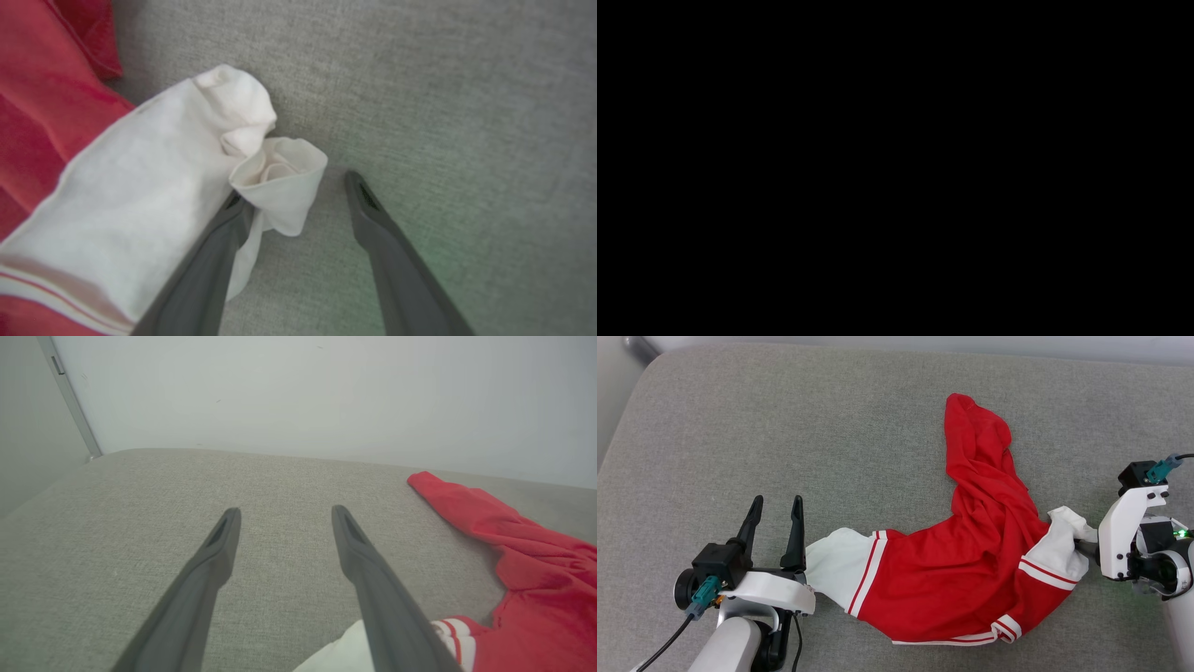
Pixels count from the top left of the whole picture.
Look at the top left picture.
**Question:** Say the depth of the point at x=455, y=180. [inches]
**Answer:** ~3.3 inches

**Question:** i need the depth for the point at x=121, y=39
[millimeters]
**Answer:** ~95 millimeters

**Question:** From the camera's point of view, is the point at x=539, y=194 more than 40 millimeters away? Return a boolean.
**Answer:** true

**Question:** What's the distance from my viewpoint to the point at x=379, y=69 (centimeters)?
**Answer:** ~8.0 centimeters

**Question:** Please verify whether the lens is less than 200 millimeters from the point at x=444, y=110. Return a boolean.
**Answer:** true

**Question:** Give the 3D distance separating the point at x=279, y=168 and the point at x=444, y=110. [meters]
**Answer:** ~0.062 meters

